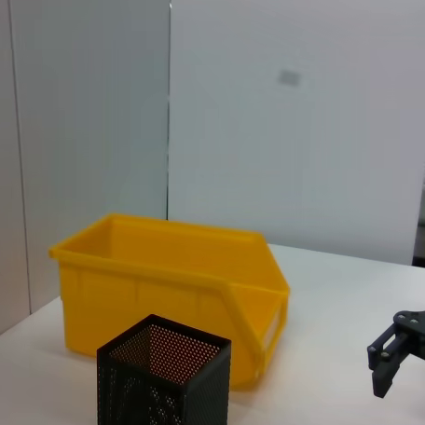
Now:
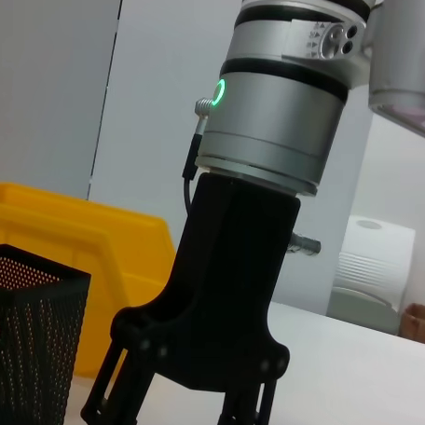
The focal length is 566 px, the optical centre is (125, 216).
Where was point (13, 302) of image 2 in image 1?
[188, 392]
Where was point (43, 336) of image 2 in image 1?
[207, 402]
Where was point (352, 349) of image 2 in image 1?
out of view
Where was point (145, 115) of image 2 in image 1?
[210, 98]
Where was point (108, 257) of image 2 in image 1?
[229, 298]
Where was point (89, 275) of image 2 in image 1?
[229, 341]
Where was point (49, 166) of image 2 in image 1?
[132, 170]
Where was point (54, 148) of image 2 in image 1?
[134, 153]
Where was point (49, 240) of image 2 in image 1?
[175, 288]
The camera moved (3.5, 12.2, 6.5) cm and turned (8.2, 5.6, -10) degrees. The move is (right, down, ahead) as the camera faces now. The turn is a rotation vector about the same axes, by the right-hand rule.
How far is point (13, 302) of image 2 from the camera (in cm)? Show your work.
Match in image 1: (188, 392)
Lens distortion: small
Corrected for the turn = (188, 392) rotated by (-8.2, -5.6, 10) degrees = (94, 488)
Disparity in y = 488 - 302 = 186 px
Pixels from centre = 488 - 216 = 272 px
Depth = (focal length × move down - pixels from centre × move ahead) / disparity = (566 × 12.2 - 272 × 6.5) / 186 = (6905.2 - 1768) / 186 = 5137.2 / 186 = 27.6 cm
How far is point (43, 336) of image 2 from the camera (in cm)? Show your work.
Match in image 1: (207, 402)
Lens distortion: small
Corrected for the turn = (207, 402) rotated by (-8.2, -5.6, 10) degrees = (112, 502)
Disparity in y = 502 - 336 = 166 px
Pixels from centre = 502 - 216 = 286 px
Depth = (focal length × move down - pixels from centre × move ahead) / disparity = (566 × 12.2 - 286 × 6.5) / 166 = (6905.2 - 1859) / 166 = 5046.2 / 166 = 30.4 cm
